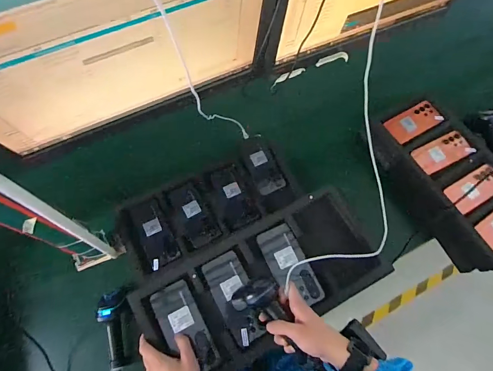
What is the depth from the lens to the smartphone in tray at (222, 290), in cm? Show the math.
Opposite edges: (216, 257), (257, 339)
Real size across the line of sight ≈ 17.6 cm
Size in the image = √((257 - 216)² + (339 - 257)²) = 92 px
Focal length ≈ 320 px
Depth = focal length × real size / size in the image = 320 × 17.6 / 92 = 61.2 cm
